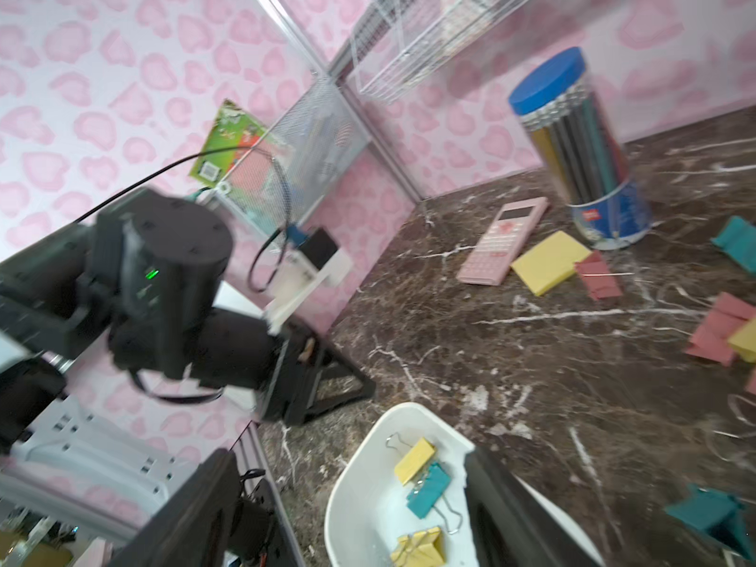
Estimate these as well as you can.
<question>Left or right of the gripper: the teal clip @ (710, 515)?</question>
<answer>Right.</answer>
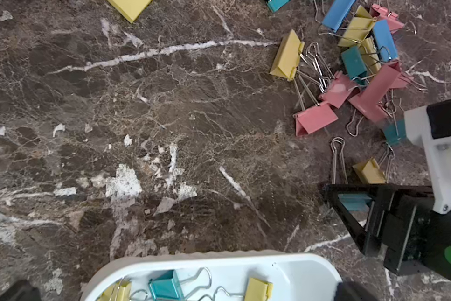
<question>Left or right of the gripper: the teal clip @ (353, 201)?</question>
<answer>Right.</answer>
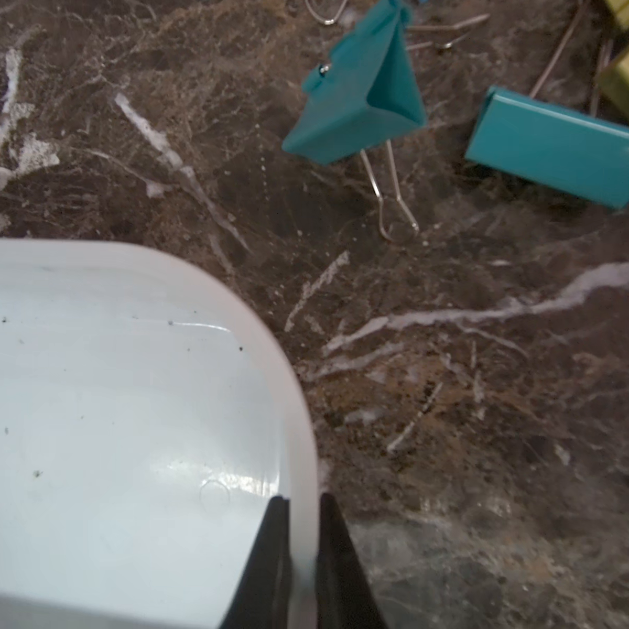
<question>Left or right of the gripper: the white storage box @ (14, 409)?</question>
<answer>Left.</answer>
